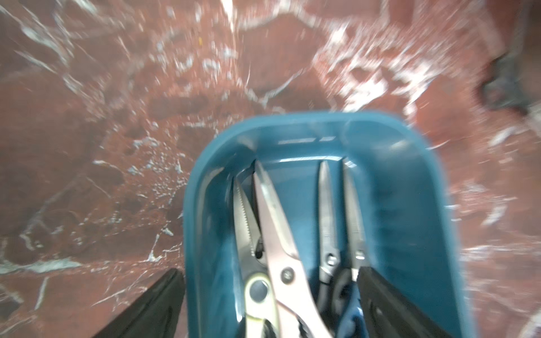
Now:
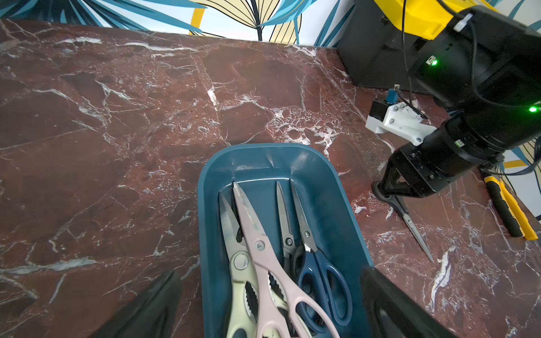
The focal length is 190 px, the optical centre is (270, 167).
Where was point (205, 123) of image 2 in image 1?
[215, 55]
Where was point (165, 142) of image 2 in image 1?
[154, 91]
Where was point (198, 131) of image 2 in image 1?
[203, 70]
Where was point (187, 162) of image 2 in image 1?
[187, 125]
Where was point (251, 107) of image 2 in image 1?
[291, 21]
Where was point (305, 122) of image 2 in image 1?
[382, 52]
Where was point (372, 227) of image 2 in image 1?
[458, 237]
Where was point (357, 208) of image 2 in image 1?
hidden
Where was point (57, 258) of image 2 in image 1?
[34, 257]
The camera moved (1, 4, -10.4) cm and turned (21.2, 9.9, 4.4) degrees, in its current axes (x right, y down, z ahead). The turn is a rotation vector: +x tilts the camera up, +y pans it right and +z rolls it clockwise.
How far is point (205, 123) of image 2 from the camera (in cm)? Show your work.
In image 1: (215, 55)
Lens distortion: small, but non-square pixels can throw off triangulation
Depth ≈ 29.9 cm
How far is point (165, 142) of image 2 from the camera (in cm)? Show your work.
In image 1: (154, 91)
Lens distortion: small
Corrected for the turn = (154, 91) rotated by (-21.2, -9.9, -4.4) degrees = (110, 171)
Parallax in x = 110 - 165 = -55 px
Pixels from centre = 110 - 270 = -160 px
Depth = (focal length * move right - pixels from centre * move ahead) / parallax = (190 * 1 - (-160) * (-10.4)) / (-55) = (190 - 1664) / (-55) = -1474 / (-55) = 26.8 cm
